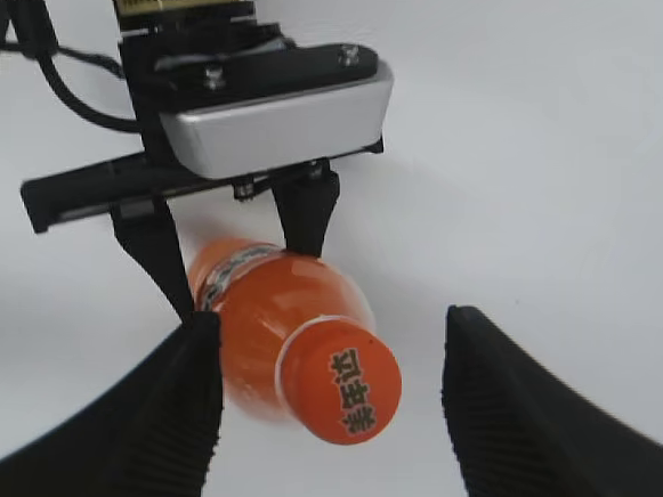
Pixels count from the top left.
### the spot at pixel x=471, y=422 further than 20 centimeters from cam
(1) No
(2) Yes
(1)

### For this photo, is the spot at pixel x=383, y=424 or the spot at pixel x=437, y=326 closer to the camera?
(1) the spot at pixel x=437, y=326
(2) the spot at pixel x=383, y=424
(2)

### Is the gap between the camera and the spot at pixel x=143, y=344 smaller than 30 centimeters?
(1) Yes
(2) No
(2)

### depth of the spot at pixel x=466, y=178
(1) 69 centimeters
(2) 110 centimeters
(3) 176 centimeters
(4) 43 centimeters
(4)

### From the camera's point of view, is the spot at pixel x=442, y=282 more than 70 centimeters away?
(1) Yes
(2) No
(2)

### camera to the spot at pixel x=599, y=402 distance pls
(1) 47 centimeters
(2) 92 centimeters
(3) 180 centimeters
(1)

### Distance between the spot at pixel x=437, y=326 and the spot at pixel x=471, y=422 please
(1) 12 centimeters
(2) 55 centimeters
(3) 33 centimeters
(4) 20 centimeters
(3)

